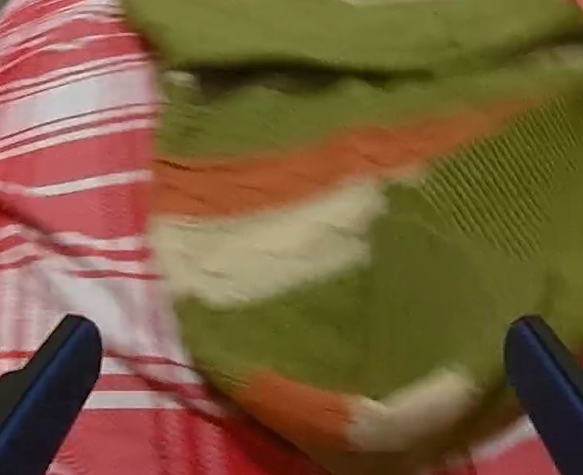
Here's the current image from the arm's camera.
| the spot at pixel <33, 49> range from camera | 0.329 m |
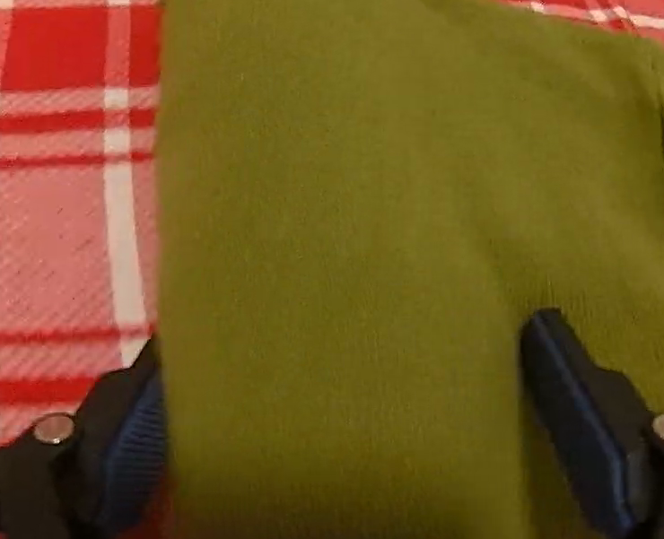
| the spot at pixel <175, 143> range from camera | 0.113 m |
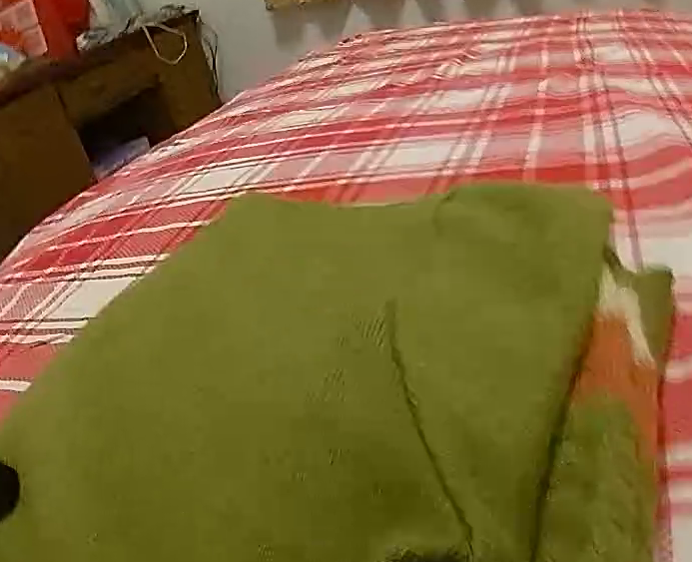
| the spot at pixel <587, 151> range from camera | 0.348 m |
